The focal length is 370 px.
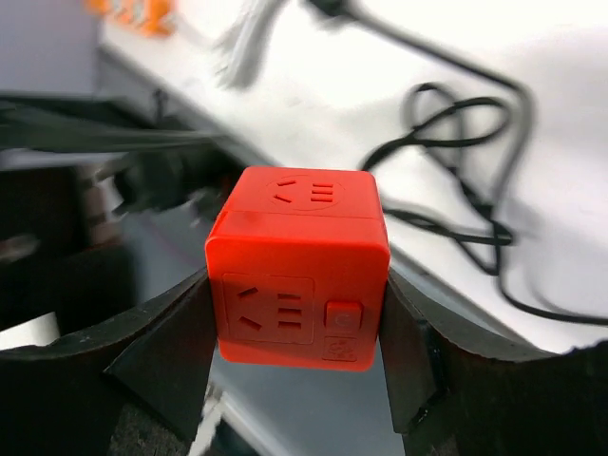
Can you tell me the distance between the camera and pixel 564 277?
33.7cm

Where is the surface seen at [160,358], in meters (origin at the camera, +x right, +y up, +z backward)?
(-0.036, -0.031, -0.088)

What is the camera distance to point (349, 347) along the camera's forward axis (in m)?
0.132

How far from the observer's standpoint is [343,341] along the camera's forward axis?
13.1 cm

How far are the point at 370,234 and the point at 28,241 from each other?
0.152 m

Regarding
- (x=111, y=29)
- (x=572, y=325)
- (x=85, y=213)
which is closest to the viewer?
(x=85, y=213)

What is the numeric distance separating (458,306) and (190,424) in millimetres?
359

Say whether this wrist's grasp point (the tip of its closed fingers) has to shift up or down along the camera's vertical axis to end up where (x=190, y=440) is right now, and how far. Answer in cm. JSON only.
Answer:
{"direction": "down", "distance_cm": 4.5}

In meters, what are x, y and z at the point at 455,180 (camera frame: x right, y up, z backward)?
(0.139, 0.045, -0.360)

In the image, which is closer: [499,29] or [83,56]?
[499,29]

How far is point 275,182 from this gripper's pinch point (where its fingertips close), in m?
0.037

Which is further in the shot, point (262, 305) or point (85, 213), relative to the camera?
point (85, 213)

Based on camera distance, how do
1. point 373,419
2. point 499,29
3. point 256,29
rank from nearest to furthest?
point 499,29
point 256,29
point 373,419

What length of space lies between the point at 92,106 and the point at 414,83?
11.02 inches

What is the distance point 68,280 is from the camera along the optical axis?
181mm

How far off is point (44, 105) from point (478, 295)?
392mm

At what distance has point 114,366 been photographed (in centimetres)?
6.8

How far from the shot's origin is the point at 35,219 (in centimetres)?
16.8

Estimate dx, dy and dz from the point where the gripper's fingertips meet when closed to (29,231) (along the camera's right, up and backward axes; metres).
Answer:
(-0.121, 0.016, -0.016)

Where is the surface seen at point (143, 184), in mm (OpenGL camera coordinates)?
(-193, 48, -427)

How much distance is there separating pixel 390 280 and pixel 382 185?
30.0 cm

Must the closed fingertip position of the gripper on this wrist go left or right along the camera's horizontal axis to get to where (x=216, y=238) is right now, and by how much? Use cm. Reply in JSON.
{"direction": "left", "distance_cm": 2.5}

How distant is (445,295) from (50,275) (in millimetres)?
365

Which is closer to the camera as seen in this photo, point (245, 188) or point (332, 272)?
point (332, 272)

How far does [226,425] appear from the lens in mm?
861

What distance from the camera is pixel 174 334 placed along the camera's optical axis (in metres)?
0.096

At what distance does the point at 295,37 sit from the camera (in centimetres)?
40.9
